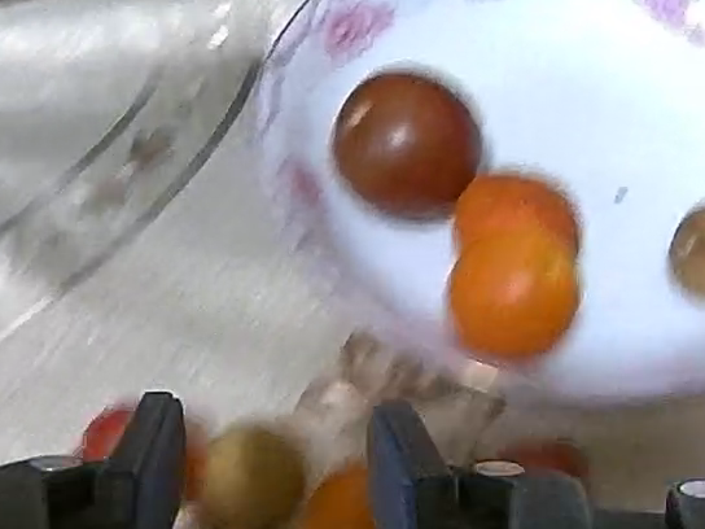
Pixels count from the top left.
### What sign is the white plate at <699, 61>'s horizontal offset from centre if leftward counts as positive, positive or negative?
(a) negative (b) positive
a

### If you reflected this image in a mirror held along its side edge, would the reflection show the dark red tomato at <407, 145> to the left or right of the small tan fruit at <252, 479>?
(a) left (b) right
a

